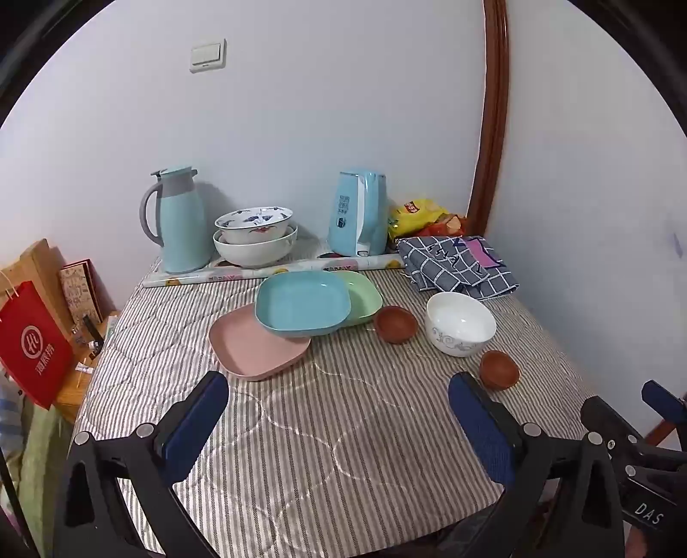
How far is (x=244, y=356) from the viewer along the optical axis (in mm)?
370

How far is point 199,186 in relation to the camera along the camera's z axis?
56.3cm

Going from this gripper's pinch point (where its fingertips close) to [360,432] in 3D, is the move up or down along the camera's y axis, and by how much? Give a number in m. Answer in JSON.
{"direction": "down", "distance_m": 0.126}

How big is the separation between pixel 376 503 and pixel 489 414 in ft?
0.74

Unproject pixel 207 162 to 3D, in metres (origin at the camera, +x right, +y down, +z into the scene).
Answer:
(-0.330, -0.340, 0.535)

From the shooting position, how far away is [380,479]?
0.788ft

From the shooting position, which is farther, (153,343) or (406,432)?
(153,343)

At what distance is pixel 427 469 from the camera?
0.814 ft

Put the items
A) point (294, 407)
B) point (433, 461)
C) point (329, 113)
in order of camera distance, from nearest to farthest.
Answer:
point (433, 461)
point (294, 407)
point (329, 113)

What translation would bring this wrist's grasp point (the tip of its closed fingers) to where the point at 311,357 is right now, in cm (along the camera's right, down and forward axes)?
(-4.2, 5.2, 25.1)

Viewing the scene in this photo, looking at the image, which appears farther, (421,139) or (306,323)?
(421,139)

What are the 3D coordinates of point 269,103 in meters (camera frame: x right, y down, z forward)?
(-0.170, -0.469, 0.493)

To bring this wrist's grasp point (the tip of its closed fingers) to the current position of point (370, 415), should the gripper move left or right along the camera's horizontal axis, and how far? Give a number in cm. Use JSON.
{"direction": "right", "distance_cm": 4.0}

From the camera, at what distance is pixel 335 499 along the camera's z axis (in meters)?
0.22

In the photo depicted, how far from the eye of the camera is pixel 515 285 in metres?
0.52

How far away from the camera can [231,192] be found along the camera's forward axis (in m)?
0.60

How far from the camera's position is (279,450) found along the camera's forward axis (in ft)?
0.86

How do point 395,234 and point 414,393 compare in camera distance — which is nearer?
point 414,393

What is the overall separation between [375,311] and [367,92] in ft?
1.81

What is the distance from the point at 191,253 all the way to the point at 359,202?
0.39 m

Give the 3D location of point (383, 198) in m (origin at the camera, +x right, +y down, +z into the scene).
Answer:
(0.101, -0.231, 0.573)

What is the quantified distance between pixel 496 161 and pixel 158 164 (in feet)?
3.17

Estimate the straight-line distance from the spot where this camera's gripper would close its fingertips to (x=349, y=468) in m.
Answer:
0.20

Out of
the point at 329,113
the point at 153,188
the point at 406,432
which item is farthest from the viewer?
the point at 329,113

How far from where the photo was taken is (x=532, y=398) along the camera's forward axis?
1.040 feet

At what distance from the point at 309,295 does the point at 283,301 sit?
0.04 meters

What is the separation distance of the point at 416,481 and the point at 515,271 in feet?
2.23
